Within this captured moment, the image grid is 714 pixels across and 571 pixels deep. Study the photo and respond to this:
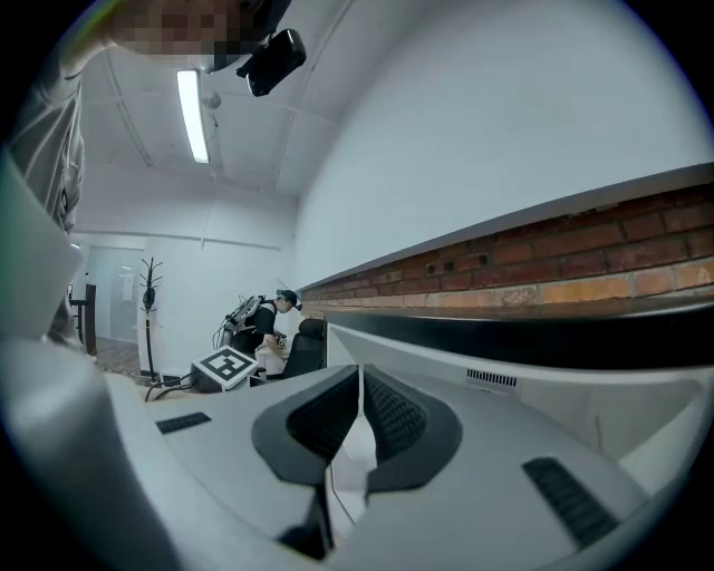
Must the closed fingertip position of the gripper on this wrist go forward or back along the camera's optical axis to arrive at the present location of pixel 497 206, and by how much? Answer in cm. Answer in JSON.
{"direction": "forward", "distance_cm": 17.5}

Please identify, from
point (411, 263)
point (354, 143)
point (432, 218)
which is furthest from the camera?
point (354, 143)

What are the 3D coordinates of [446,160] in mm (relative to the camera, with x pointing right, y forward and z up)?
(246, 381, 352)

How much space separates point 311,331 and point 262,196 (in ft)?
8.159

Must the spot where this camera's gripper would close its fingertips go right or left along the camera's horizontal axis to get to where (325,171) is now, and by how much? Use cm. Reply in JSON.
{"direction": "left", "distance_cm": 32.7}

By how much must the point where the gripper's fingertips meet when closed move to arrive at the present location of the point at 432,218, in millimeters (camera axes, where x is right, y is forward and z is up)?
(210, 326, 239)

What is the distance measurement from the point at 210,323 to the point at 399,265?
2735 millimetres

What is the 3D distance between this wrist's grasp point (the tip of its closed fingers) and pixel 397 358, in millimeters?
258

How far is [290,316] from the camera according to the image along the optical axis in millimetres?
2485

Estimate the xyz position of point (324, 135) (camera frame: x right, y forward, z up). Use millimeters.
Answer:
(-409, 1543, 1714)

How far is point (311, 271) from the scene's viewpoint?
1.514 m

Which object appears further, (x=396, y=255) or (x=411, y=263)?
(x=411, y=263)

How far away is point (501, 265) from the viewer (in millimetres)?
378

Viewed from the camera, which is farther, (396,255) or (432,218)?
(396,255)

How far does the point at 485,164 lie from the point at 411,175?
262 millimetres

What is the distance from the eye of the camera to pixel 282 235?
8.525ft

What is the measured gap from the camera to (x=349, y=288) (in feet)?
3.751

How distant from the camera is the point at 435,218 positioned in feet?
1.391

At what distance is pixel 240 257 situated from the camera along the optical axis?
224.6cm

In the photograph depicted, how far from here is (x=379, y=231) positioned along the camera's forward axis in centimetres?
64.8

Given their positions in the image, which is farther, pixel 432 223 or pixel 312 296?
pixel 312 296

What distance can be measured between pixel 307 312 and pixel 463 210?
2.147m

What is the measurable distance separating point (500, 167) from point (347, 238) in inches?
29.20

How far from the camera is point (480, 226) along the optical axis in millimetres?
338

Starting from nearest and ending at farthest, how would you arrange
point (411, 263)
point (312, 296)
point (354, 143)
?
point (411, 263) < point (354, 143) < point (312, 296)

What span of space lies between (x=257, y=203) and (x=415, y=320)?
3172mm

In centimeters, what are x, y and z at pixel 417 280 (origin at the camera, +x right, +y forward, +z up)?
(22.9, 64.4, 1.6)
